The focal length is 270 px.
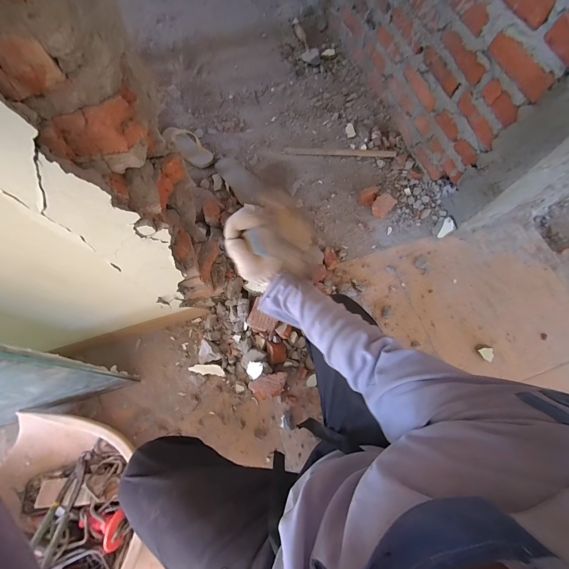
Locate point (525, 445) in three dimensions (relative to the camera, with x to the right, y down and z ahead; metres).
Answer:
(0.156, 0.104, 0.172)

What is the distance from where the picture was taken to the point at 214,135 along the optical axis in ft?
3.416

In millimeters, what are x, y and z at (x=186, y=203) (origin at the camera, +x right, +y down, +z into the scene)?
(-184, -151, 497)

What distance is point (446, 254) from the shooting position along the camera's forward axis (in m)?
0.882

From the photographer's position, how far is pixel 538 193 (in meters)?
0.794

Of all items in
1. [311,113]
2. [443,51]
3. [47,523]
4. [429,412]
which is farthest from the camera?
[311,113]

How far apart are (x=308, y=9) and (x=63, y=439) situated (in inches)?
77.28

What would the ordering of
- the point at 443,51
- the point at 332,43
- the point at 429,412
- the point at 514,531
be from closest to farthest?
the point at 514,531 → the point at 429,412 → the point at 443,51 → the point at 332,43

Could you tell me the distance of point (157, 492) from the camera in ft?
1.374

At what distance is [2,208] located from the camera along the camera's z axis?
264 millimetres

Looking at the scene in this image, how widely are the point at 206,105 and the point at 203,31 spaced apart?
48.5 cm

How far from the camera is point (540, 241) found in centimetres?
89.5

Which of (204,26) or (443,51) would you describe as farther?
(204,26)

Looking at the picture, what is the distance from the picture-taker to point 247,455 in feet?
2.225

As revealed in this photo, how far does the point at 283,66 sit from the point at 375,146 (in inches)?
23.69

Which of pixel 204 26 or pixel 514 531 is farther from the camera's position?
pixel 204 26

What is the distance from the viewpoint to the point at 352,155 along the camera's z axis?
3.322 ft

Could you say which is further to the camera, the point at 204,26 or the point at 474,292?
the point at 204,26

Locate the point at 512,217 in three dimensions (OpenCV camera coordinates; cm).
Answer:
(76.4, -22.3, 89.0)

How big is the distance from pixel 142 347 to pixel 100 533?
399 mm

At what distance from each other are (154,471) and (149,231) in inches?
15.15

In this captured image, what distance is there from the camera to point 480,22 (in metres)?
0.641

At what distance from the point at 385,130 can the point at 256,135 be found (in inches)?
19.47
